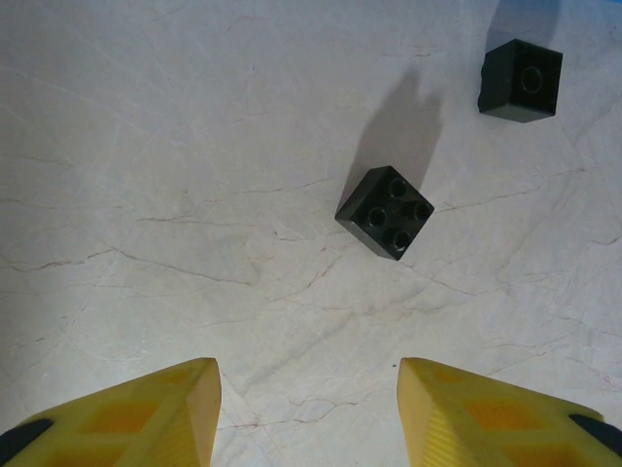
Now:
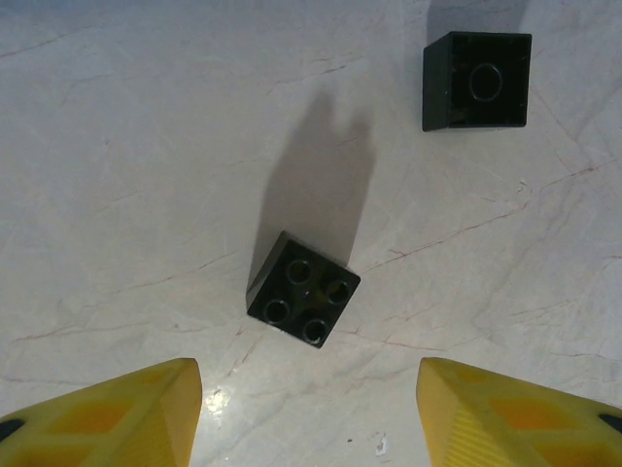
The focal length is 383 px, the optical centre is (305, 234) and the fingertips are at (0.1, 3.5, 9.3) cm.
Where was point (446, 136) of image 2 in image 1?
[492, 120]
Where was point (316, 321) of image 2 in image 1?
[403, 232]
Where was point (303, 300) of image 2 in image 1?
[391, 217]
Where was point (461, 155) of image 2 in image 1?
[499, 138]
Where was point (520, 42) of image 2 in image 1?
[556, 57]
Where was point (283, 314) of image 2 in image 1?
[382, 221]
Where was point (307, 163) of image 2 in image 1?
[395, 120]
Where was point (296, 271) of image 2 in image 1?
[395, 187]
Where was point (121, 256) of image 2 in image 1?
[244, 163]
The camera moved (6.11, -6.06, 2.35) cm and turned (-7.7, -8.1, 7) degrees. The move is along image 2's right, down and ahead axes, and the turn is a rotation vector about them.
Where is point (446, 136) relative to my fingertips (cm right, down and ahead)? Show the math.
Match in image 1: (492, 120)
Lens distortion: small
With the camera's turn undone = (492, 120) rotated by (7.7, 8.1, -7) degrees = (557, 19)
Shift in y = 19 - 136 = -117 px
Pixels from centre = 19 - 234 = -215 px
Depth = (focal length × move down - pixels from centre × move ahead) / shift = (383 × (-6.06) - (-215) × 2.35) / (-117) = (-2320.98 - (-505.25)) / (-117) = -1815.73 / (-117) = 15.5 cm
Right of the camera = (x - centre x) × depth / focal length = (446 - 305) × 15.5 / 383 = 5.7 cm
Down from the camera = (y - centre y) × depth / focal length = (136 - 234) × 15.5 / 383 = -4.0 cm
From the fingertips = (right, down, depth) - fingertips = (5.7, -4.0, 15.5) - (0.1, 3.5, 9.3) = (5.6, -7.5, 6.2) cm
Between the fingers? no
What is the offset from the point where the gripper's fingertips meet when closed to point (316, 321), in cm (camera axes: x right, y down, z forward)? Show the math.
Match in image 1: (403, 232)
Lens distortion: small
With the camera's turn undone = (403, 232) rotated by (7.7, 8.1, -7) degrees = (461, 163)
Shift in y = 163 - 321 = -158 px
Pixels from centre = 163 - 234 = -71 px
Depth = (focal length × move down - pixels from centre × move ahead) / shift = (383 × (-6.06) - (-71) × 2.35) / (-158) = (-2320.98 - (-166.85)) / (-158) = -2154.13 / (-158) = 13.6 cm
Right of the camera = (x - centre x) × depth / focal length = (316 - 305) × 13.6 / 383 = 0.4 cm
Down from the camera = (y - centre y) × depth / focal length = (321 - 234) × 13.6 / 383 = 3.1 cm
From the fingertips = (right, down, depth) - fingertips = (0.4, 3.1, 13.6) - (0.1, 3.5, 9.3) = (0.3, -0.4, 4.3) cm
Between the fingers? no
